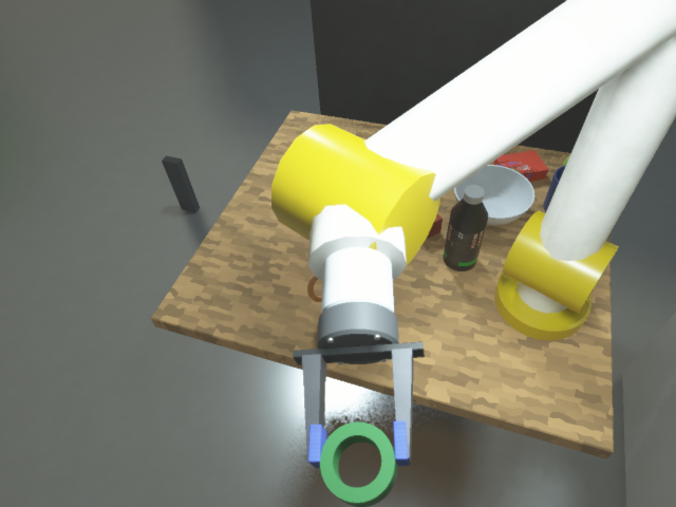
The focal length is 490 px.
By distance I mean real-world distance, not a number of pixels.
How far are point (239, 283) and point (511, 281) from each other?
457 millimetres

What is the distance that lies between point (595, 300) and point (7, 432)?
5.620 feet

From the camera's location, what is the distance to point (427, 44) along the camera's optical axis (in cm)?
116.9

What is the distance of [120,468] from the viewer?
145.2 centimetres

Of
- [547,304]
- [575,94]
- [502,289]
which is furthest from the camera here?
[502,289]

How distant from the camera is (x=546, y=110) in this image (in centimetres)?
42.2

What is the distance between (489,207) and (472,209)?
20.6cm

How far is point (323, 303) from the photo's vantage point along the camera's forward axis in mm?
380

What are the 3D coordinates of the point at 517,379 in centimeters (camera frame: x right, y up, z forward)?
(26.1, -18.4, 71.2)

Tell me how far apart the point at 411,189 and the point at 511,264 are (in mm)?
372

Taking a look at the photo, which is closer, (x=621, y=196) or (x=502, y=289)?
(x=621, y=196)

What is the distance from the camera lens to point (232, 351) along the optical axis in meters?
1.687

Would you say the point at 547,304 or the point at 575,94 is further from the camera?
the point at 547,304

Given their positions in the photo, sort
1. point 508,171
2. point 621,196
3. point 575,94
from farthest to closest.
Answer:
point 508,171 → point 621,196 → point 575,94

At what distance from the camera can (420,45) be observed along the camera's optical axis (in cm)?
117.6

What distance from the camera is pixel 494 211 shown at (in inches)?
36.50

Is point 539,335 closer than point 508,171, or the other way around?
point 539,335

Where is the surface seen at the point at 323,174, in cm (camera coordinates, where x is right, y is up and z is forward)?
(-1.2, 6.6, 41.1)

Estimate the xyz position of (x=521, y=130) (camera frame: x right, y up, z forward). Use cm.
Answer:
(15.9, 10.7, 42.4)

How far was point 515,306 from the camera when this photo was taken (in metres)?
0.752

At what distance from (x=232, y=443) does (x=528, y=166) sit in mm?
1145

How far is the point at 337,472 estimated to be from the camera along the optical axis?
32.6 centimetres

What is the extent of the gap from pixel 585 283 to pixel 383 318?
1.356 feet
